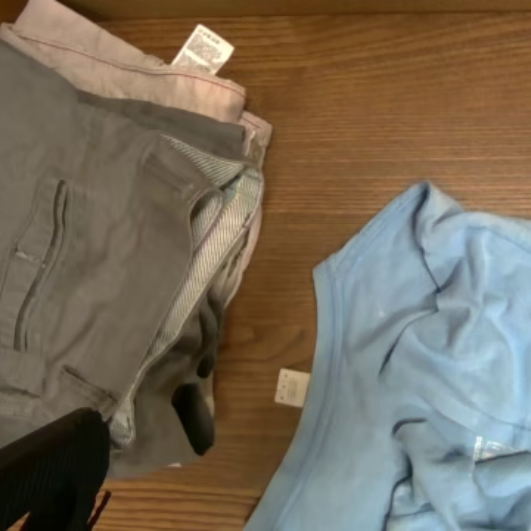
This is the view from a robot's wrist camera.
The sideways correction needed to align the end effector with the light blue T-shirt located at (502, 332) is twelve centimetres right.
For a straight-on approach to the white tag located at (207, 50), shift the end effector eleven centimetres left and six centimetres up.
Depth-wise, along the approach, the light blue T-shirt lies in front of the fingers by twenty-two centimetres.
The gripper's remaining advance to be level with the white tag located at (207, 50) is thirty-six centimetres.
